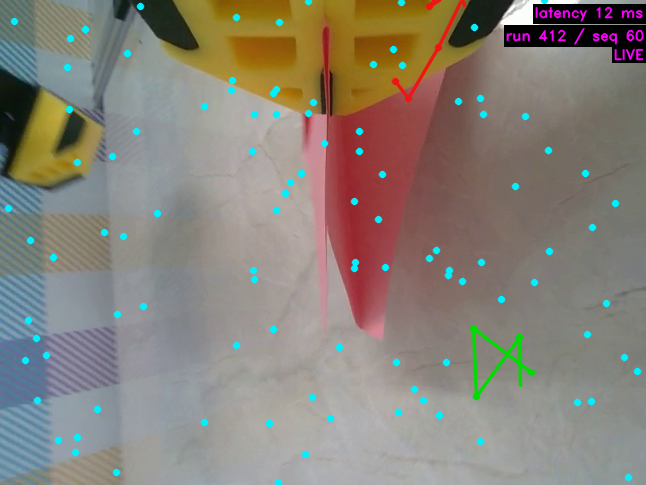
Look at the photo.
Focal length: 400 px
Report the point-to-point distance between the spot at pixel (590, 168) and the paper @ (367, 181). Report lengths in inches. 2.9
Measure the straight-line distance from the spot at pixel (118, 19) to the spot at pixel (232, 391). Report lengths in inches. 19.0
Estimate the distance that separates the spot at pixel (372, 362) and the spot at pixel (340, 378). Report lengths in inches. 0.9
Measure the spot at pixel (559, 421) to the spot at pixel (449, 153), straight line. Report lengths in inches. 3.2
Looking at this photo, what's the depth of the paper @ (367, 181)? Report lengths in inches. 5.9
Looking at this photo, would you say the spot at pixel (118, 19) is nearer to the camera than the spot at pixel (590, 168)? no
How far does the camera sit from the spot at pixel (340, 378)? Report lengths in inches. 6.6
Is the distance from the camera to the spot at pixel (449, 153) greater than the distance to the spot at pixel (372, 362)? no
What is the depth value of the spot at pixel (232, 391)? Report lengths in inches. 10.0
